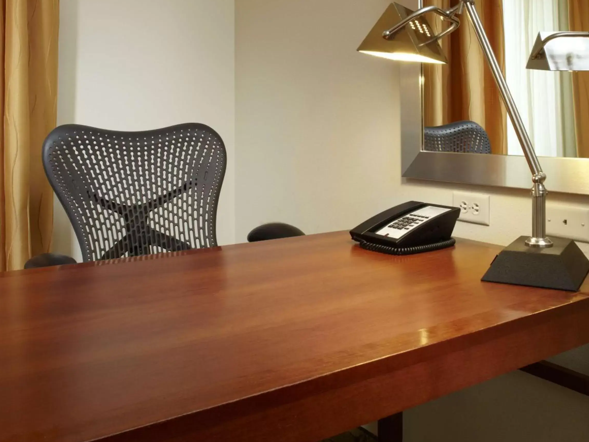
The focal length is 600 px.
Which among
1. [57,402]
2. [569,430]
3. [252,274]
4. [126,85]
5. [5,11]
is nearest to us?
[57,402]

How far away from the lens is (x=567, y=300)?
37.4 inches

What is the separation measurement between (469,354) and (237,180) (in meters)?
2.12

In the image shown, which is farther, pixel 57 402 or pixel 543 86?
pixel 543 86

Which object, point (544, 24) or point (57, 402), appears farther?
point (544, 24)

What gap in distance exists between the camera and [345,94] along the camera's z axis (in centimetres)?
206

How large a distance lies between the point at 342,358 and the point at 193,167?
126 cm

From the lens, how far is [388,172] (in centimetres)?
186

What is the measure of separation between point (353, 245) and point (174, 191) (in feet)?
2.17

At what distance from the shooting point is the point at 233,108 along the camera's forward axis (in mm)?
2814

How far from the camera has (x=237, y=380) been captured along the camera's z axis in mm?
648

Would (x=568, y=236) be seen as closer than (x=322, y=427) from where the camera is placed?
No

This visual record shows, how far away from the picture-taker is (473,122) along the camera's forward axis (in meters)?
1.55

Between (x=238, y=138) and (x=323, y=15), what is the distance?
82 cm

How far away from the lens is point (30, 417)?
1.85 feet

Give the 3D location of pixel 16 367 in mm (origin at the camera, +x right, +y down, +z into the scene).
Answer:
(-316, 167, 685)

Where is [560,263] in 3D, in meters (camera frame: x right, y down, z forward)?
(0.46, 0.07, 1.03)

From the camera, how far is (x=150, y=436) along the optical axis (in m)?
0.56

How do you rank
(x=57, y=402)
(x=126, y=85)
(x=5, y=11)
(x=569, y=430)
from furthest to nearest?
(x=126, y=85) → (x=5, y=11) → (x=569, y=430) → (x=57, y=402)

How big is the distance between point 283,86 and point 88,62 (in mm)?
796

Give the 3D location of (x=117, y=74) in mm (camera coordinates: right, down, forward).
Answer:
(-740, -611, 2503)

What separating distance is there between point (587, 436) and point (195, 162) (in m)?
1.30

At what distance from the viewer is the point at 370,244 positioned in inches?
54.9
